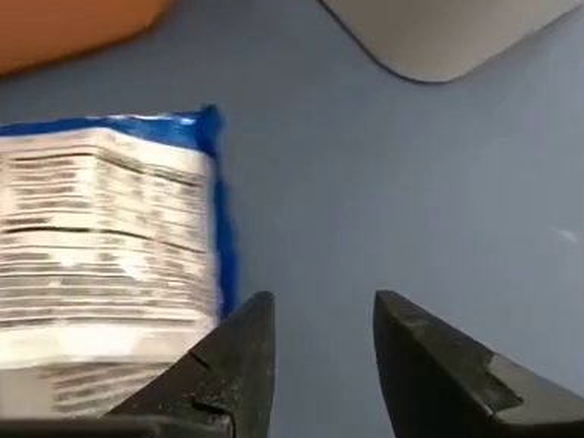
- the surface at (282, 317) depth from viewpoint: 5.8 in
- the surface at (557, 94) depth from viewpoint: 7.8 in
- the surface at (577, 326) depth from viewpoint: 6.3 in
